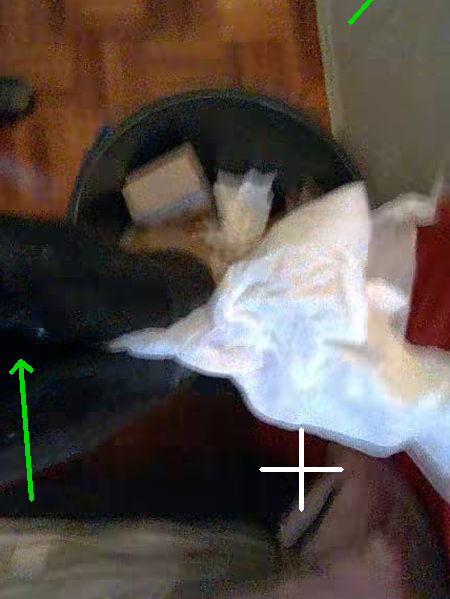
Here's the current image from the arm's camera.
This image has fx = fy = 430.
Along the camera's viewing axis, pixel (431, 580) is 301 millimetres out.
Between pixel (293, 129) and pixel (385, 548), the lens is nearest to pixel (385, 548).
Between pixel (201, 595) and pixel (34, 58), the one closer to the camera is pixel (201, 595).
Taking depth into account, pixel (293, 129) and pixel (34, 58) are 488 millimetres apart.
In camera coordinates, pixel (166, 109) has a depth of 385 millimetres.
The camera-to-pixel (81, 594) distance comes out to 359 millimetres.
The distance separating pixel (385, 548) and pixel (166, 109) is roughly 404 millimetres.
